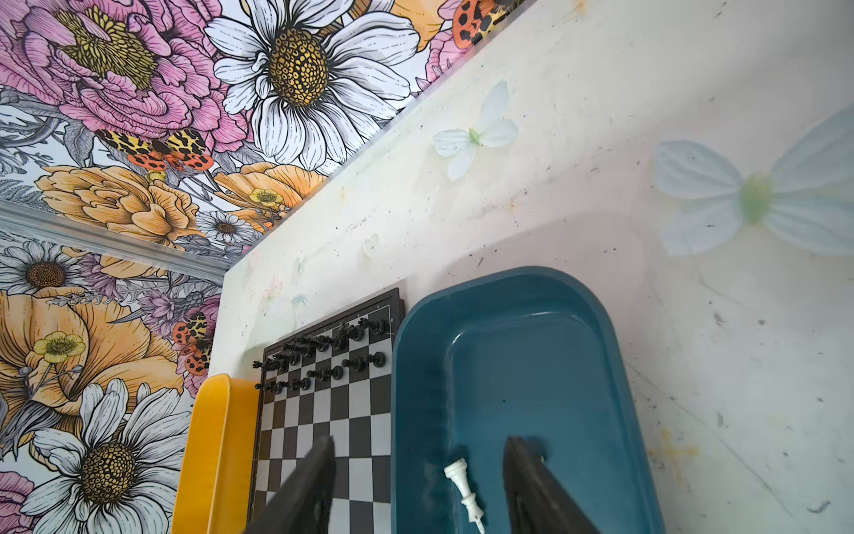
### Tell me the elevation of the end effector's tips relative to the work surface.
17.4 centimetres.

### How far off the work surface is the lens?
25.5 centimetres.

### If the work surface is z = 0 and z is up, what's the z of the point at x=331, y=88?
8.3 centimetres.

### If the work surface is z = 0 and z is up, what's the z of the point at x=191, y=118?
20.3 centimetres.

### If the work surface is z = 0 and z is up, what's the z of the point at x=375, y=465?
2.0 centimetres.

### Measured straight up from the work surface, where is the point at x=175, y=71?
23.9 centimetres.

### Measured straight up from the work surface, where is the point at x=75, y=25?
32.8 centimetres.

